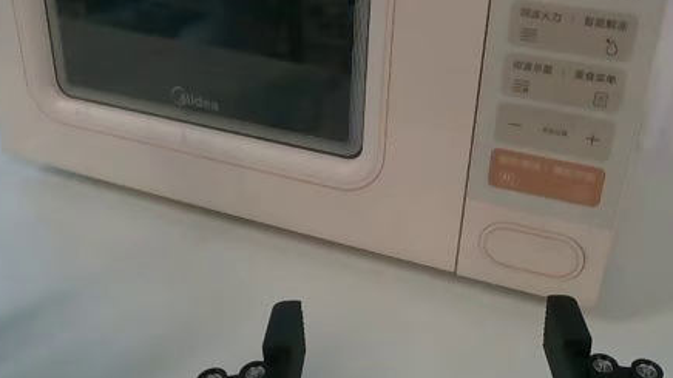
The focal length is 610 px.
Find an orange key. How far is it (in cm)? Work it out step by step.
Position in the image: (547, 178)
Edge pixels: (491, 165), (603, 189)
Size in the image = √((603 - 491)² + (189 - 165)²) = 115 px
True size ≈ 5.8 cm
Depth = focal length × true size / size in the image = 610 × 5.8 / 115 = 30.8 cm
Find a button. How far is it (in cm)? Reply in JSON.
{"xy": [533, 250], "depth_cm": 33.4}
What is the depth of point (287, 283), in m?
0.360
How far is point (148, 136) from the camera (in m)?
0.399
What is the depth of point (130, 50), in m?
0.386
